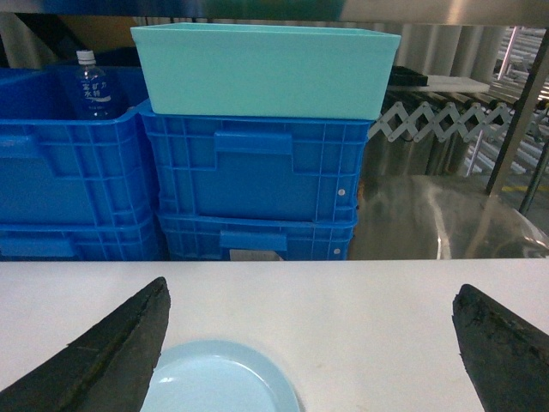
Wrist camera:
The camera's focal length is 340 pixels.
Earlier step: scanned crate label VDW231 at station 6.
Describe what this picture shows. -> Two dark gripper fingers reach over a white surface with a pale blue round plate-like item on it, with blue crates, a turquoise box and a bottle behind.
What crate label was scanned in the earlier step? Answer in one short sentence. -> The scanned crate label was VDW231.
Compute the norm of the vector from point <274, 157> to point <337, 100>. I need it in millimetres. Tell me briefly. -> Just about 113 mm.
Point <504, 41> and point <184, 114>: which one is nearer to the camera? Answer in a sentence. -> Point <184, 114> is the nearer one.
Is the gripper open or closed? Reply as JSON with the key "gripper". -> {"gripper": "open"}
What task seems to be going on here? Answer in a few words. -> Possibly reaching for the round item
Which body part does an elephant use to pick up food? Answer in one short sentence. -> An elephant uses its trunk to pick up food.
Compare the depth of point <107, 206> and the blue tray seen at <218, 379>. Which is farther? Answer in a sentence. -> The farther one is point <107, 206>.
